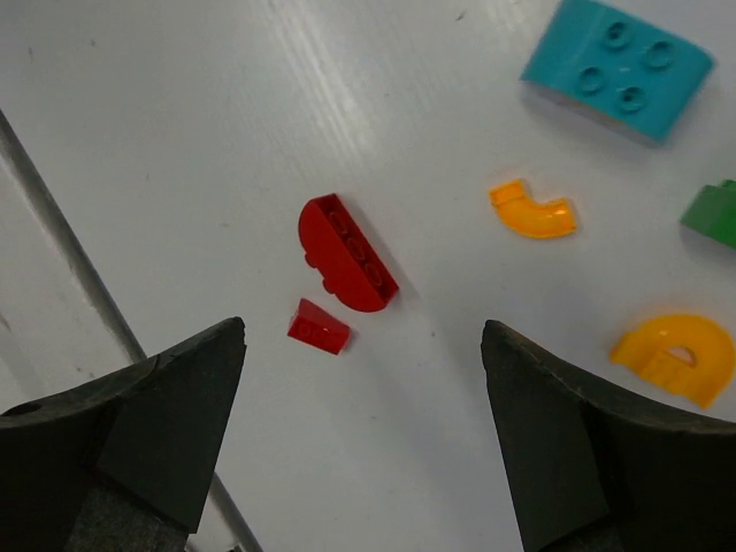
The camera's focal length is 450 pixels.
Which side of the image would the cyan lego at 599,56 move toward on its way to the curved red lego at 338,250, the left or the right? left
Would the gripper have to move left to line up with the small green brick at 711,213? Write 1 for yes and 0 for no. 0
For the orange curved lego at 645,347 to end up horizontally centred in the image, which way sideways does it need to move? left
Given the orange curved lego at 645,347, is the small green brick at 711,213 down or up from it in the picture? up
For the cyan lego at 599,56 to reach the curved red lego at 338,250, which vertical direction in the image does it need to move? down
